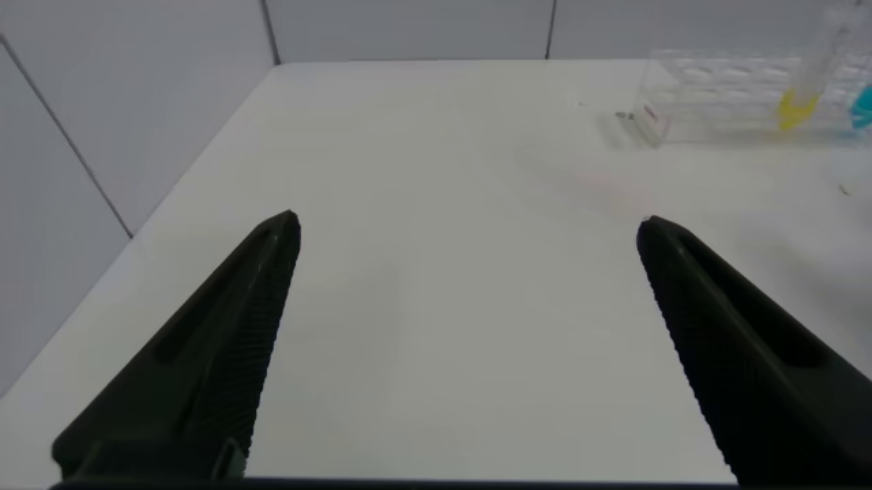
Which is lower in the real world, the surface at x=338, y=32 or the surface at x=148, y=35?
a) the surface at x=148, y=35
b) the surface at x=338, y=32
b)
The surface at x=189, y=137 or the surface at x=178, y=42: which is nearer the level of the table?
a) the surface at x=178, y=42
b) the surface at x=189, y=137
b)
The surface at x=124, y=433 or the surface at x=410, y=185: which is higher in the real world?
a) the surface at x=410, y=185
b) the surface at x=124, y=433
b)
